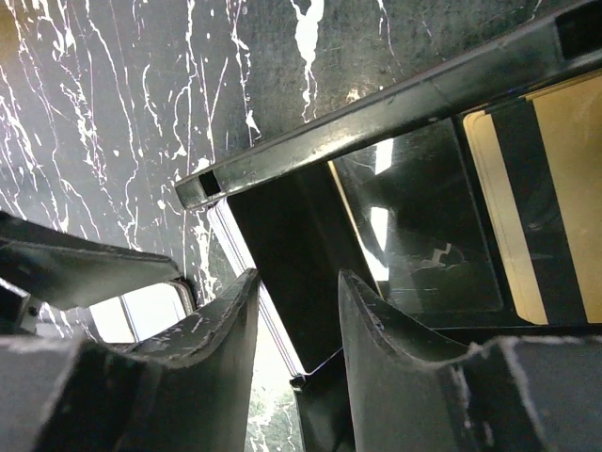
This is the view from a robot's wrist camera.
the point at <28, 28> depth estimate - 0.25m
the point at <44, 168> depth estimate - 0.31m
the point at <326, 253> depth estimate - 0.17m
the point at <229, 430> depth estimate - 0.09m
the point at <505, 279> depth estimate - 0.15m
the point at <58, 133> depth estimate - 0.28m
